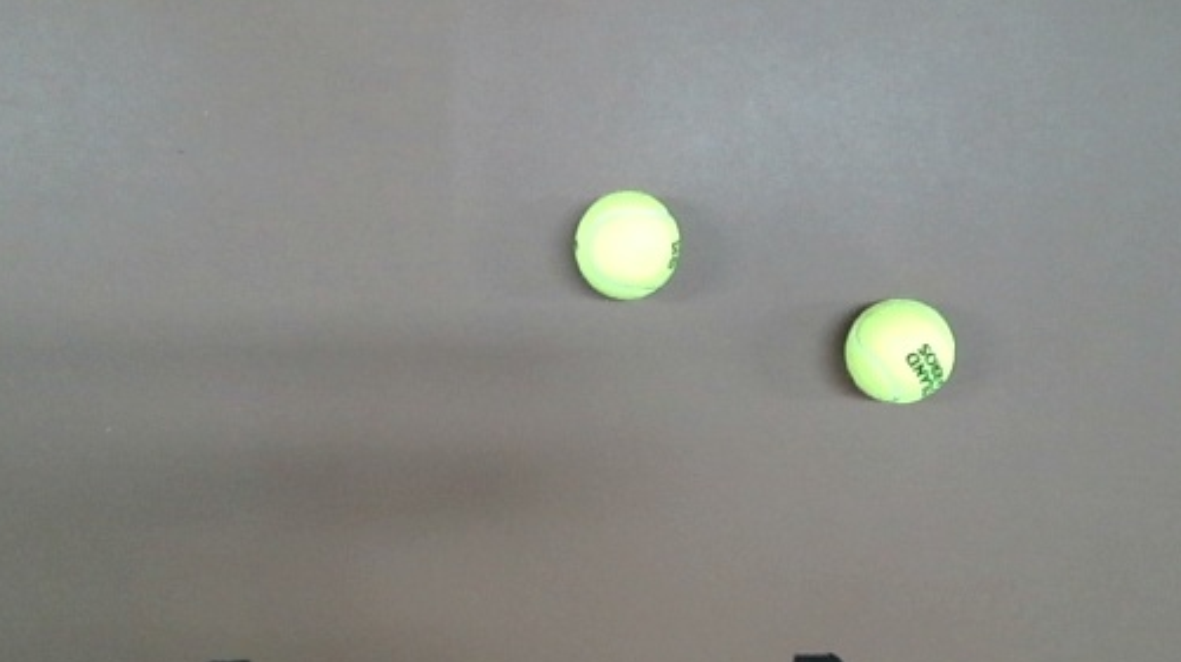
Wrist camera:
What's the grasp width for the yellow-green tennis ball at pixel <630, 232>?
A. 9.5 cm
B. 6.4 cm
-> B. 6.4 cm
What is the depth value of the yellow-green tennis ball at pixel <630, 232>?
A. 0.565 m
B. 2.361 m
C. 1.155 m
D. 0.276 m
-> A. 0.565 m
